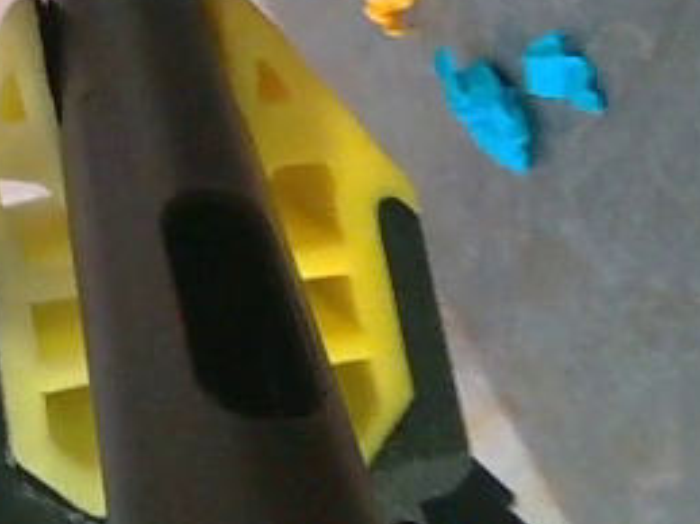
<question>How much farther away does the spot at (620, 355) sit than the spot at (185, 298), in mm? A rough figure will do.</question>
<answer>473</answer>
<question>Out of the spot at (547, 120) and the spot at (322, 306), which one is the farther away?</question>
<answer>spot at (547, 120)</answer>
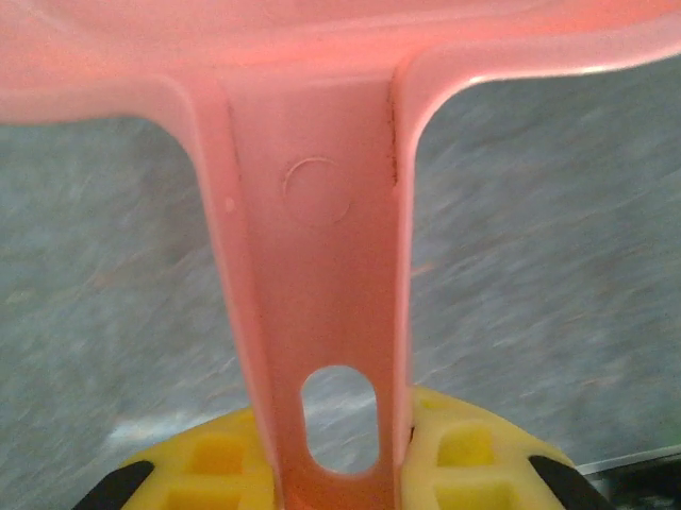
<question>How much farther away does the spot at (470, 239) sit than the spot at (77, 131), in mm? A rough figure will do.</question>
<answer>94</answer>
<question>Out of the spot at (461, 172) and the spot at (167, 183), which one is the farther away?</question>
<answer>spot at (461, 172)</answer>
